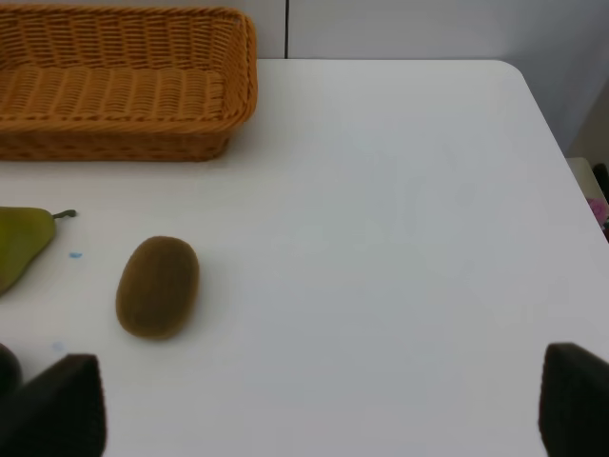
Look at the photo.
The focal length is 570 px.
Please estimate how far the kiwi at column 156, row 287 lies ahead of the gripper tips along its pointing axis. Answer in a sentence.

Only counting the approach direction, the kiwi at column 156, row 287 is forward of the fingertip plane by 26.9 centimeters.

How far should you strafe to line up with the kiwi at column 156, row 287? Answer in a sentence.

Centering the tool tip on the kiwi at column 156, row 287 calls for a sideways translation of 10.9 centimeters to the left.

